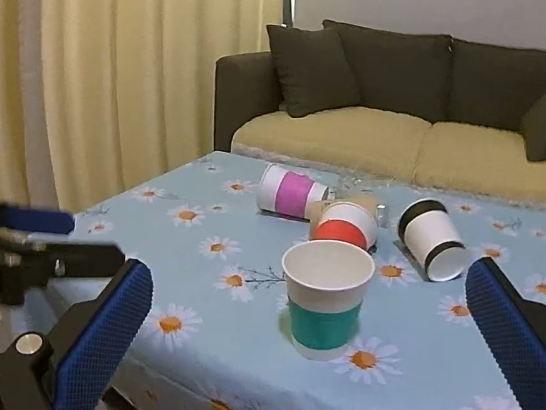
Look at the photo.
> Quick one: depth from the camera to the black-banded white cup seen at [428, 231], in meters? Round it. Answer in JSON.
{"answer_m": 0.44}
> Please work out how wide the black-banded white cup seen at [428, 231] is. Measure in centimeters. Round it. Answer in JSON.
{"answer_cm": 6}
